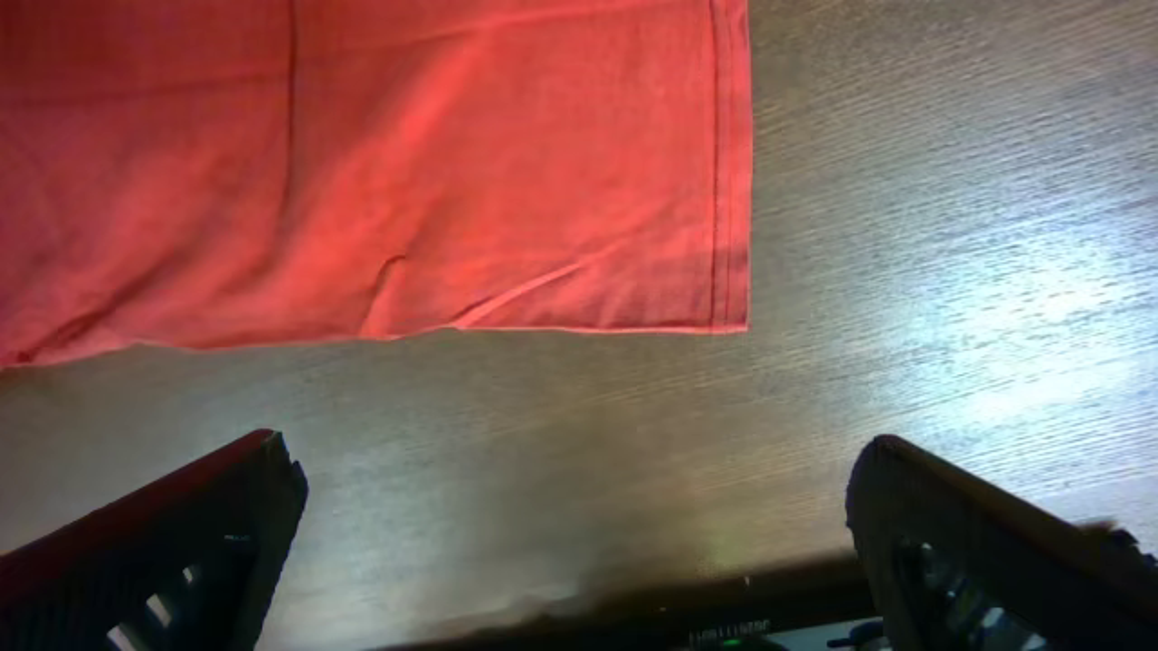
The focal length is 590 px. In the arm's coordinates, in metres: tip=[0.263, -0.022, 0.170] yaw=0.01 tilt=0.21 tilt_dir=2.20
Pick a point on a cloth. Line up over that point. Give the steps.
Cloth: pixel (308, 170)
Where the gripper would land: (624, 297)
Offset right in the picture ≈ -0.145 m
Offset up in the picture ≈ 0.056 m
Picture right, in the arm's axes = (cos(yaw), sin(yaw)) = (cos(0.01), sin(0.01)) = (1.000, 0.010)
Picture up, in the arm's axes = (-sin(yaw), cos(yaw)) = (-0.010, 1.000)
Move = offset right × picture right + offset up × picture up = -0.145 × (1.000, 0.010) + 0.056 × (-0.010, 1.000) = (-0.146, 0.055) m
Goal = tip + move = (0.263, -0.022) + (-0.146, 0.055) = (0.117, 0.033) m
Length of the move = √((-0.146)² + 0.055²) = 0.156 m
Lined up to begin with (within 0.02 m)? 0.156 ≥ 0.02, so no
